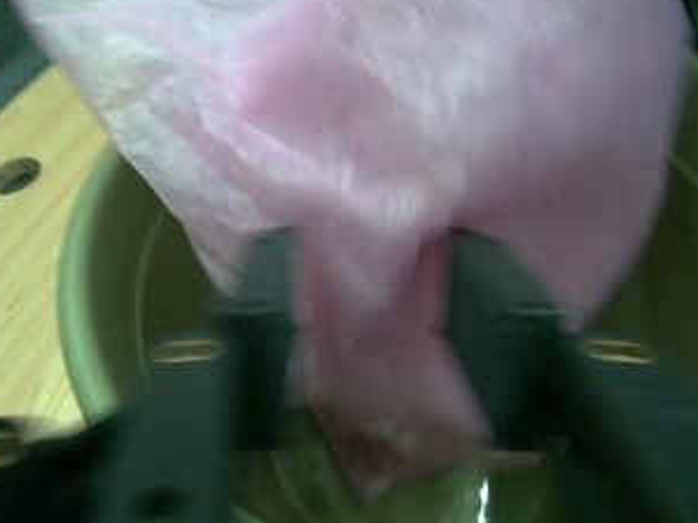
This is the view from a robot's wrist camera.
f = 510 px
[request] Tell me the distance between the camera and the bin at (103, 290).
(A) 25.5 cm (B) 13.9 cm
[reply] B
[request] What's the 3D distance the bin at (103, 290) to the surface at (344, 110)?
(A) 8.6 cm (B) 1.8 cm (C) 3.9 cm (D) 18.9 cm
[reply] A
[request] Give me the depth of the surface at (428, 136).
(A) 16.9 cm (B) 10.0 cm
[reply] B
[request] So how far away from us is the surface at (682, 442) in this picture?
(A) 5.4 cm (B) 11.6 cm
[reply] A
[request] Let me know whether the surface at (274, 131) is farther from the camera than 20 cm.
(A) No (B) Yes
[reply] A
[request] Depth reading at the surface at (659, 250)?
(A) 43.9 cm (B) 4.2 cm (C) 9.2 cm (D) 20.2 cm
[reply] D
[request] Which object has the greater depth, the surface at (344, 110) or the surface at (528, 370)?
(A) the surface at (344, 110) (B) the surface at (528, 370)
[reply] A
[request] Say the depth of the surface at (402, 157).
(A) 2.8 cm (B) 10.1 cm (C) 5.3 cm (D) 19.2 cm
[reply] B
